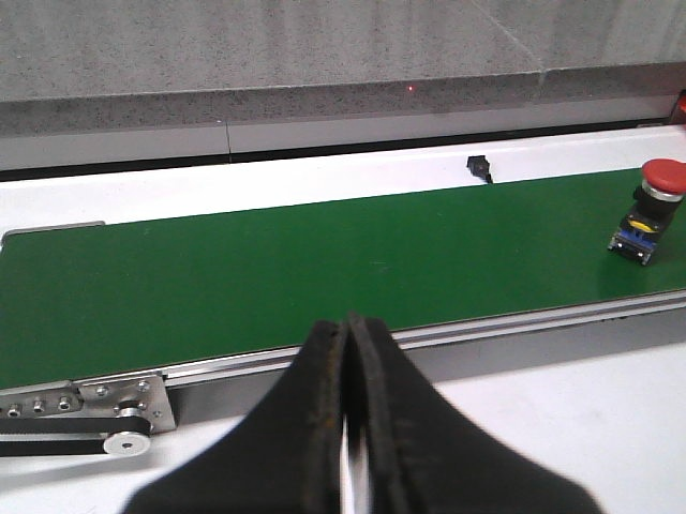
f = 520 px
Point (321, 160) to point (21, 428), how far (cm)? 42.0
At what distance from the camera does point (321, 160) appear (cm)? 64.0
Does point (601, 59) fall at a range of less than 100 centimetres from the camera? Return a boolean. true
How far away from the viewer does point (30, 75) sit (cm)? 56.8
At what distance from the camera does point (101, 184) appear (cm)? 58.7
